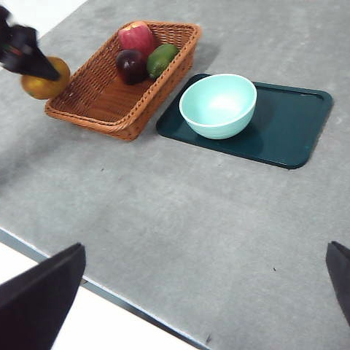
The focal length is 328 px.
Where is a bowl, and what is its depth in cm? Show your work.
Position in the image: (217, 106)
Opposite edges: (178, 106), (255, 106)
Size in the image = 255 - 178 = 77 px
Physical size: about 11.8 cm
Distance = focal length * physical size / size in the image = 328 * 11.8 / 77 = 50.3 cm
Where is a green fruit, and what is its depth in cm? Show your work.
Position in the image: (161, 59)
Opposite edges: (148, 72), (173, 44)
Size in the image = sqrt((173 - 148)^2 + (72 - 44)^2) = 38 px
Physical size: about 7.1 cm
Distance = focal length * physical size / size in the image = 328 * 7.1 / 38 = 61.3 cm
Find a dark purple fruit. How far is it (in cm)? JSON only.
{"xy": [132, 65], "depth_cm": 61.5}
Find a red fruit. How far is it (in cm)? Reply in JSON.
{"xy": [136, 35], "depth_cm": 64.8}
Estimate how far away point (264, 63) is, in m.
0.632
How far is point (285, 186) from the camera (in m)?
0.457
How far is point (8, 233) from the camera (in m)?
0.510
